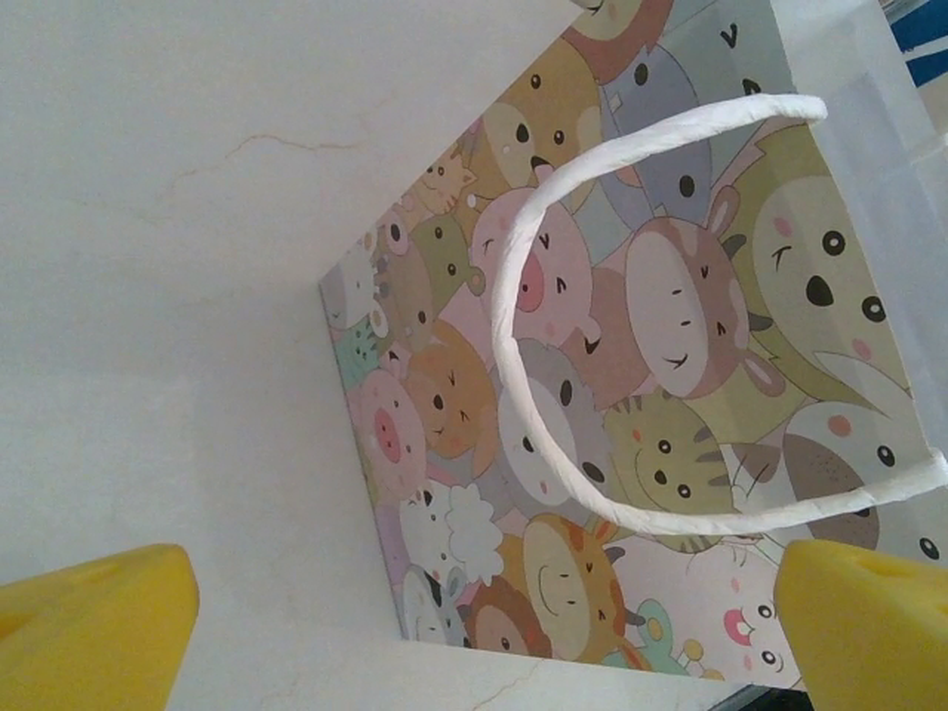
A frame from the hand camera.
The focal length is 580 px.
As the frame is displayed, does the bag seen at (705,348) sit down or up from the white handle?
down
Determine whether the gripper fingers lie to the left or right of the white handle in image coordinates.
left
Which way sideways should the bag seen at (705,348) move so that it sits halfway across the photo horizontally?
left
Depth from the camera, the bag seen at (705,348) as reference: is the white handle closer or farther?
closer
